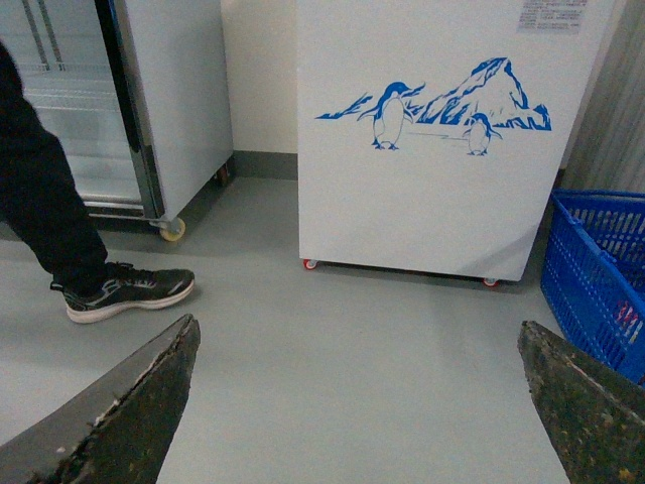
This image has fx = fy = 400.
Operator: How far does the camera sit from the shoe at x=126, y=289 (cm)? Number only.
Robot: 91.2
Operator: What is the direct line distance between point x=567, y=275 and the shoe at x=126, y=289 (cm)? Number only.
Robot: 95.0
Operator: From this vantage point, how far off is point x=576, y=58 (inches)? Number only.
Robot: 26.2
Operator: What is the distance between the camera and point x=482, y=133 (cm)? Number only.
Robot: 75.6
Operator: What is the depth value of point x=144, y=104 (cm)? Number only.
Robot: 88.3
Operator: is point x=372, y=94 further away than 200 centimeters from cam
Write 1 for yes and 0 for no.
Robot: 0
